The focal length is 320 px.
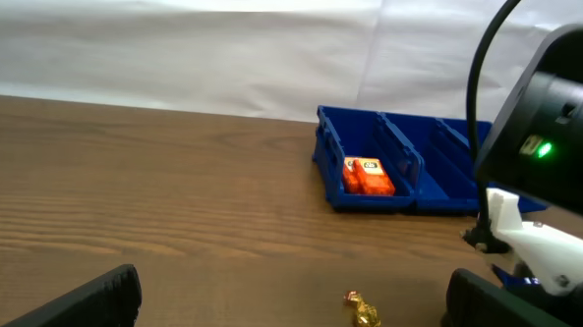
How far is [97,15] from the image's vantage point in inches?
19.10

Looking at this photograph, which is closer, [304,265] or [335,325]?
[335,325]

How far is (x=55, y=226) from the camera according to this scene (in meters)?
0.308

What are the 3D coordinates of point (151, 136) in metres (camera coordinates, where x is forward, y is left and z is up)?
(0.486, 0.214, 0.041)

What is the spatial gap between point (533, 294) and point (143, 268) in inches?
11.40

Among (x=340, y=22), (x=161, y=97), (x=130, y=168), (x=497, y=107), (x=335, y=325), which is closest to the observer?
(x=335, y=325)

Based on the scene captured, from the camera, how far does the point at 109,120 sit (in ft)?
1.680

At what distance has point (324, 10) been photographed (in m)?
0.505

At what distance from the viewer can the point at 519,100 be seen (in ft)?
0.383

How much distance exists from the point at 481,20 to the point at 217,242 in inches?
21.65

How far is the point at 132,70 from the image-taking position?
530 millimetres

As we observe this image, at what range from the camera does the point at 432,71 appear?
1.877 feet

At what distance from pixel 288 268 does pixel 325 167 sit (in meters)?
0.153

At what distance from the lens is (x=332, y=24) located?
1.693ft

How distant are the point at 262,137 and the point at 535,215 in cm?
42.5

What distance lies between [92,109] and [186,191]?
0.935ft

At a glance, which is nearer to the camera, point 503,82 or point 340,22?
point 340,22

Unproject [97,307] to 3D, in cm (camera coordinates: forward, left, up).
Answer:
(8.0, 5.0, -3.7)

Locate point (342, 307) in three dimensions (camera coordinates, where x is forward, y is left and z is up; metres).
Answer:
(0.280, -0.045, -0.128)

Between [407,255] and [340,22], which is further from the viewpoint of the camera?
[340,22]

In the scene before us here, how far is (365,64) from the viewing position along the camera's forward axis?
21.80 inches

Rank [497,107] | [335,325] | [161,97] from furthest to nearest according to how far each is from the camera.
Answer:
1. [497,107]
2. [161,97]
3. [335,325]

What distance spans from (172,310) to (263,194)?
0.597 ft
